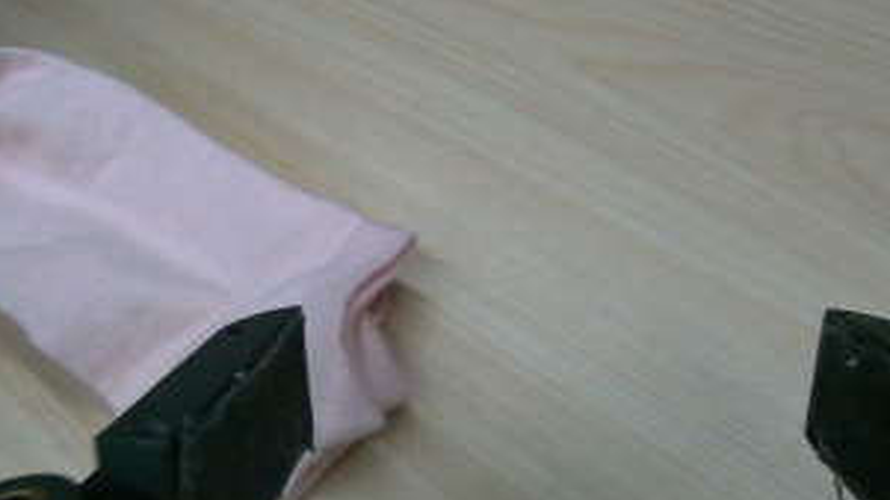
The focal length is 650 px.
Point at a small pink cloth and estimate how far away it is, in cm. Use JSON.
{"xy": [107, 223], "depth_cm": 19.7}
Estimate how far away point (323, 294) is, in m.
0.173
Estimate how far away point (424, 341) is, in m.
0.181
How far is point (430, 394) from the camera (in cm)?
17.4
